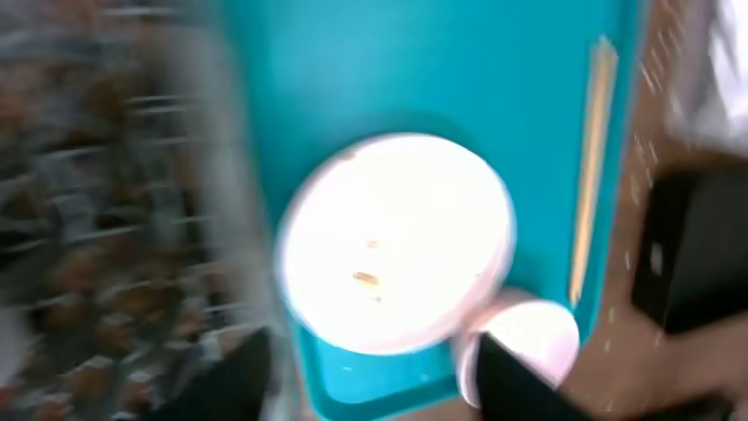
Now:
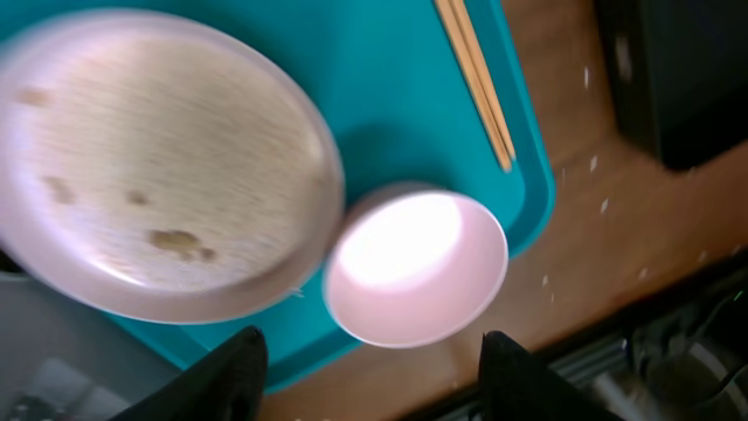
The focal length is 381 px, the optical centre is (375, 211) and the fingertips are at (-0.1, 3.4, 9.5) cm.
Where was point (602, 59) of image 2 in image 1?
[640, 252]
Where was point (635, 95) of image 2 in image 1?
[657, 281]
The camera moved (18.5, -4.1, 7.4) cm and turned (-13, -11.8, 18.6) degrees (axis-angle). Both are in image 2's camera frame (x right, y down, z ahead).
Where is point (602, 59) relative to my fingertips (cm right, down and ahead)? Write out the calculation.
Match in image 1: (640, 252)
Lens distortion: small
With the camera's turn undone = (640, 252) rotated by (13, 11.8, -18.6) degrees = (772, 44)
Disparity in x = 772 − 602 = 170 px
Pixels from centre = 772 − 375 = 397 px
Depth = (focal length × move right − pixels from centre × move ahead) / disparity = (381 × 18.5 − 397 × 7.4) / 170 = (7048.5 − 2937.8) / 170 = 4110.7 / 170 = 24.2 cm
Right of the camera ≈ 14.6 cm
Down from the camera ≈ -9.8 cm
From the fingertips = (right, down, depth) − fingertips = (14.6, -9.8, 24.2) − (-0.1, 3.4, 9.5) = (14.7, -13.2, 14.7) cm
Between the fingers? no
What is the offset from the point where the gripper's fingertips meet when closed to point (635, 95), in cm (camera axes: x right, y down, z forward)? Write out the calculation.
Match in image 1: (657, 281)
Lens distortion: small
With the camera's turn undone = (657, 281) rotated by (13, 11.8, -18.6) degrees = (802, 71)
Disparity in x = 802 − 635 = 167 px
Pixels from centre = 802 − 375 = 427 px
Depth = (focal length × move right − pixels from centre × move ahead) / disparity = (381 × 18.5 − 427 × 7.4) / 167 = (7048.5 − 3159.8) / 167 = 3888.7 / 167 = 23.3 cm
Right of the camera ≈ 16.1 cm
Down from the camera ≈ -7.2 cm
From the fingertips = (right, down, depth) − fingertips = (16.1, -7.2, 23.3) − (-0.1, 3.4, 9.5) = (16.2, -10.6, 13.8) cm
Between the fingers? no
